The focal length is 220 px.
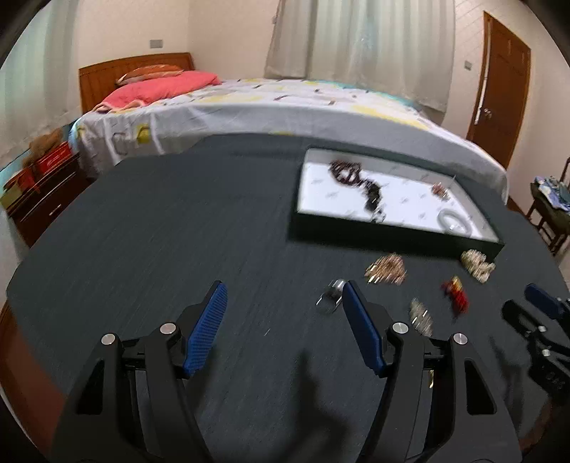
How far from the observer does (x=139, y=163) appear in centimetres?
39.6

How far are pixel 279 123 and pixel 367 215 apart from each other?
430 mm

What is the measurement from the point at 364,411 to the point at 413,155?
2.056 ft

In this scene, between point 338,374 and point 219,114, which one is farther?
point 219,114

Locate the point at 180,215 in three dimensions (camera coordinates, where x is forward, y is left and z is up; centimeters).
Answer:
(26.6, 13.7, 2.0)

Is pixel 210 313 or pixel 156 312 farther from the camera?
pixel 156 312

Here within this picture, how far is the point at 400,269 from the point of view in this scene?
20.9 cm

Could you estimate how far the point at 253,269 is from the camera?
0.688 ft

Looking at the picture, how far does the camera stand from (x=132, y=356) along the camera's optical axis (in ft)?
0.19

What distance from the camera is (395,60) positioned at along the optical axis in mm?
1223

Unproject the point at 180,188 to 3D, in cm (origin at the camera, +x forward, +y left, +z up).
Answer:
(31.5, 16.6, 6.7)

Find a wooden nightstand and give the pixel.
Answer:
(39, 199)

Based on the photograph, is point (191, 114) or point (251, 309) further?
point (191, 114)

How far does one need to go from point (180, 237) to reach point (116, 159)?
84.4 centimetres

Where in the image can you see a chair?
[549, 214]

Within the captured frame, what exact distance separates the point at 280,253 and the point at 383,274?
11.0 cm

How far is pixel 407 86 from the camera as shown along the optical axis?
1338mm

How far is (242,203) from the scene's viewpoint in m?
0.29

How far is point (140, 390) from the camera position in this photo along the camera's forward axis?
0.11 metres

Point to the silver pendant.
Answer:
[331, 296]
